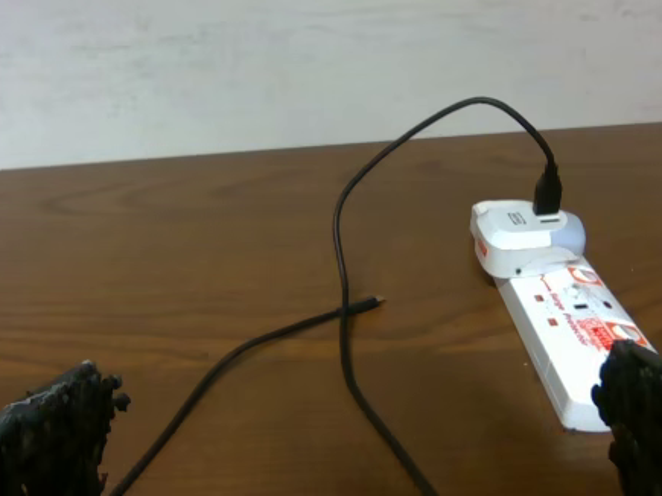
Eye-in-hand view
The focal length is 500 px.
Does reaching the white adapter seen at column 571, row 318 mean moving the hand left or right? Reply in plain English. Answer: With the gripper as reference, the white adapter seen at column 571, row 318 sits to the right.
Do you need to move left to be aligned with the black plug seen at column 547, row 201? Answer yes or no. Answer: No.
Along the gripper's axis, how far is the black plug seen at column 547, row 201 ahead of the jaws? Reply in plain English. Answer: Ignoring sideways offset, the black plug seen at column 547, row 201 is ahead of the fingertips along the gripper's axis by 24.1 cm.
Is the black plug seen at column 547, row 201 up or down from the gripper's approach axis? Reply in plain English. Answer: For pointing at the black plug seen at column 547, row 201, the required vertical shift in the tool frame is down.
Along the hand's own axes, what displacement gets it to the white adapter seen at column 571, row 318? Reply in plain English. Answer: The hand-frame displacement from the fingertips to the white adapter seen at column 571, row 318 is 13.8 cm right, 10.4 cm down and 17.2 cm forward.
